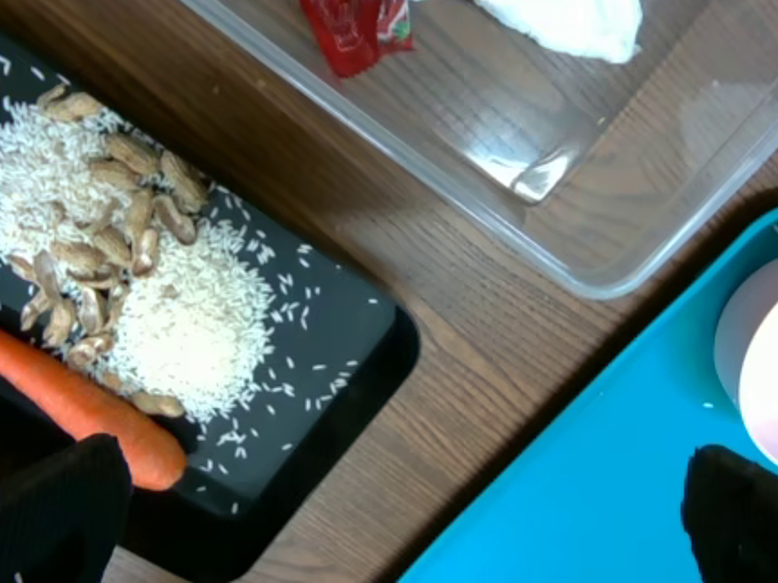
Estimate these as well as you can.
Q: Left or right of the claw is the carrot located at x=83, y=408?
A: left
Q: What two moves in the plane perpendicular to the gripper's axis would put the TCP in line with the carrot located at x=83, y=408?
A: left: 162 millimetres, down: 123 millimetres
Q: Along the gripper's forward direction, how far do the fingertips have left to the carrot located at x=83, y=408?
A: about 158 millimetres
